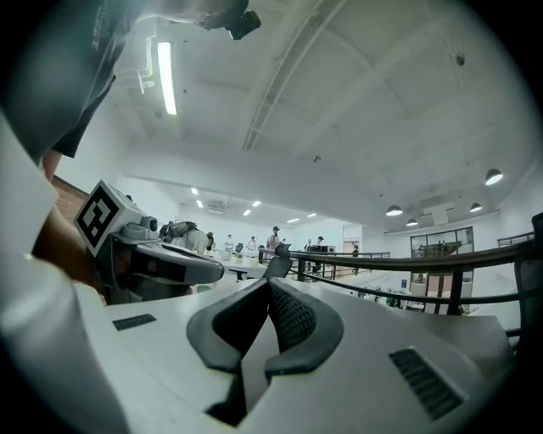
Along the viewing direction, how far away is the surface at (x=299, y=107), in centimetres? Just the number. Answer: 202
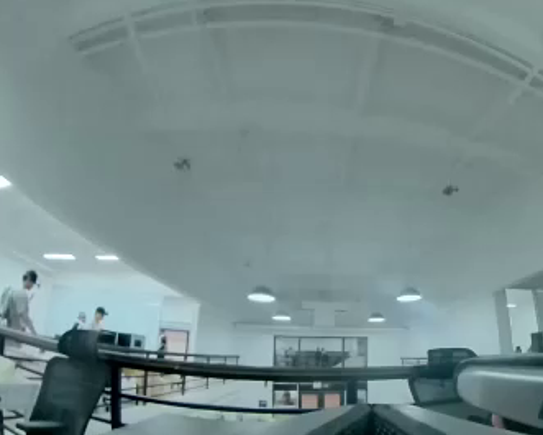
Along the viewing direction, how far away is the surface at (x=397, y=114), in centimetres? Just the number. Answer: 261
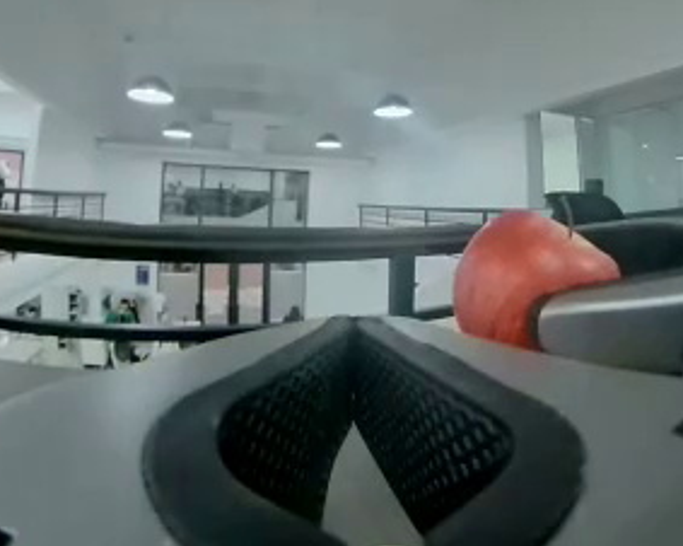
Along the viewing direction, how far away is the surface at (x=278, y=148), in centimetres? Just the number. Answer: 559
